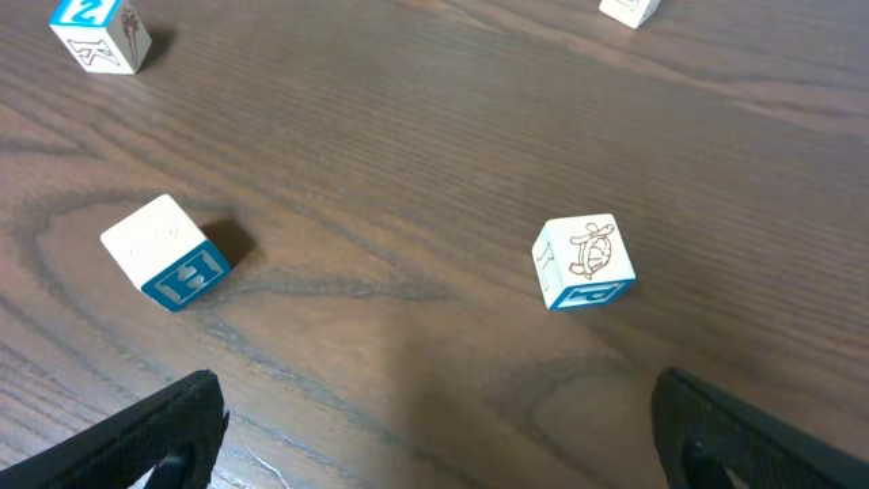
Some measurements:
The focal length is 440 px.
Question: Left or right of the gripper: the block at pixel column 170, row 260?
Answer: Left!

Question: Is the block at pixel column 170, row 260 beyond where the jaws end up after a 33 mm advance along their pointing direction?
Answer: Yes

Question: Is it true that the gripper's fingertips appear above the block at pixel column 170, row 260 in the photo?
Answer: No

